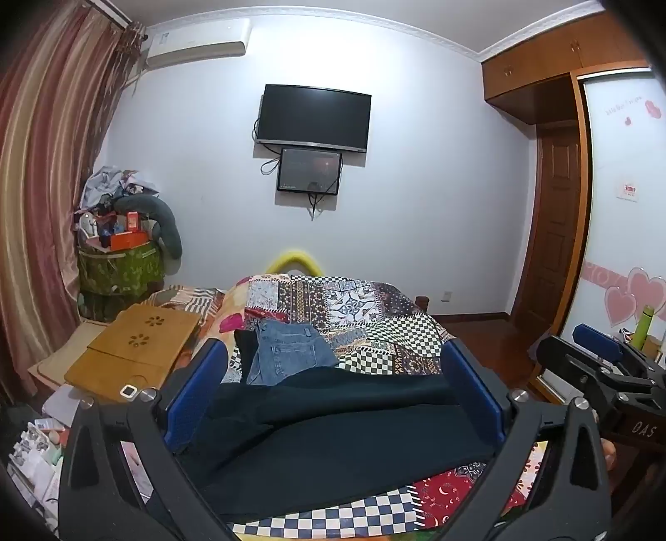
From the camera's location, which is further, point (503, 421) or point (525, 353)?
point (525, 353)

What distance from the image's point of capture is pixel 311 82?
146.3cm

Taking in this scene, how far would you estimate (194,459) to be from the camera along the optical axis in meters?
0.277

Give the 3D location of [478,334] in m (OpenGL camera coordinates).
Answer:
(1.280, -0.581, -1.952)

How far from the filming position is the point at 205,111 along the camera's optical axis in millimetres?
1413

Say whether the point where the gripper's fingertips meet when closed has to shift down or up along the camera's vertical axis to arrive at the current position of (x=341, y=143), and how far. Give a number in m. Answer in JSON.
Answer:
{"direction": "up", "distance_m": 0.864}

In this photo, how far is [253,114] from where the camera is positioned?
4.856ft

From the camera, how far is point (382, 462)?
0.280 metres

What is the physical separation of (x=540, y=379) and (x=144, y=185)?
2933mm

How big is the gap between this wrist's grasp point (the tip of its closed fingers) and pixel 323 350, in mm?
580

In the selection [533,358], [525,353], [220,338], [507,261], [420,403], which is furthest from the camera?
[507,261]

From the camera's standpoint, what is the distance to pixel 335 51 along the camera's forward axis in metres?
1.403

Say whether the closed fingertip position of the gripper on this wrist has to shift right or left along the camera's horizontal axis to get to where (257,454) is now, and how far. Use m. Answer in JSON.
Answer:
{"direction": "left", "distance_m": 0.120}

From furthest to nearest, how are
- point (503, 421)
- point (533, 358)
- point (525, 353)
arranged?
point (525, 353), point (533, 358), point (503, 421)

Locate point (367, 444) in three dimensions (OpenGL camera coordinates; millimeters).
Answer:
(52, -268, -321)

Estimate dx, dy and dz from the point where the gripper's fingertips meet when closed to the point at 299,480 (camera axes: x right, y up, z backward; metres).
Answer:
(-0.044, -0.242, -0.118)

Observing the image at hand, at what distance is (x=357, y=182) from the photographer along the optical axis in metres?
1.715

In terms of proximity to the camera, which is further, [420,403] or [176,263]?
[176,263]

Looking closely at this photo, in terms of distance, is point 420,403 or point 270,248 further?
point 270,248

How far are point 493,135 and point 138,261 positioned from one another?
114.85 inches

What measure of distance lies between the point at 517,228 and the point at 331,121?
1.967 m

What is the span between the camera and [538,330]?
5.710ft

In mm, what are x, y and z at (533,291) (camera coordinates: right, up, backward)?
(1897, -214, -1888)

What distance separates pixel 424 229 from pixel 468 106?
1193 millimetres

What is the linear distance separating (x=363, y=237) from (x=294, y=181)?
0.632m

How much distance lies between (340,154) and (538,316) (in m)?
2.199

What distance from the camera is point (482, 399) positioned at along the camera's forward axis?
7.3cm
